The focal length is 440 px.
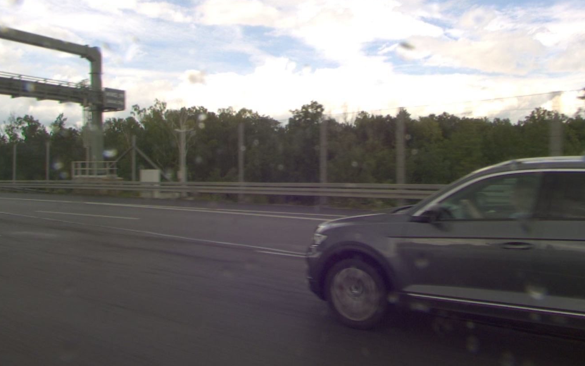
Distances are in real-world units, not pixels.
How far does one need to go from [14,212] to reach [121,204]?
171 inches

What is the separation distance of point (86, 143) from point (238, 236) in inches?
1096

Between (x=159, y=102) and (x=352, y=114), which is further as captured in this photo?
(x=159, y=102)

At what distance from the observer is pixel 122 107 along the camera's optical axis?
33012 mm

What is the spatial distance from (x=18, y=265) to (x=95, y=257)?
1.14 meters

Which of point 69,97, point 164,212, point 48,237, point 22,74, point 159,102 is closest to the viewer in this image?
point 48,237

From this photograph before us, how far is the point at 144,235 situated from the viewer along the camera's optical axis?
33.6 feet

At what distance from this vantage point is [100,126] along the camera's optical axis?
3280 cm

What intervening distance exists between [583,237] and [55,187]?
1386 inches

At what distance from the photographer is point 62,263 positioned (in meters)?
7.33

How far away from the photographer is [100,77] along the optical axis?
107 feet

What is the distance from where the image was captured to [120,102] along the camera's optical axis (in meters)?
32.7

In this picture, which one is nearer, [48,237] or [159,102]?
[48,237]

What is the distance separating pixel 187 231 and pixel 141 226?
173 cm

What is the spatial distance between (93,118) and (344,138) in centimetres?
2797

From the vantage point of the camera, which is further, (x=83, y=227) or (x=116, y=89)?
(x=116, y=89)

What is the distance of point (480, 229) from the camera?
351 cm

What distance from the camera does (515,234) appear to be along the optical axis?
3374 mm

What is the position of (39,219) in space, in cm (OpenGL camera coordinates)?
(-804, -109, -1417)

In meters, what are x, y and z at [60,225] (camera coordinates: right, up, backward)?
(-6.50, -1.14, -12.49)

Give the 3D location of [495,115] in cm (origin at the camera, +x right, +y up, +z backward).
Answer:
(776, 246, -1645)

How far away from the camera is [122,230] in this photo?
11.1 metres

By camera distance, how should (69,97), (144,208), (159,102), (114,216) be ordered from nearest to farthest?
1. (114,216)
2. (144,208)
3. (69,97)
4. (159,102)
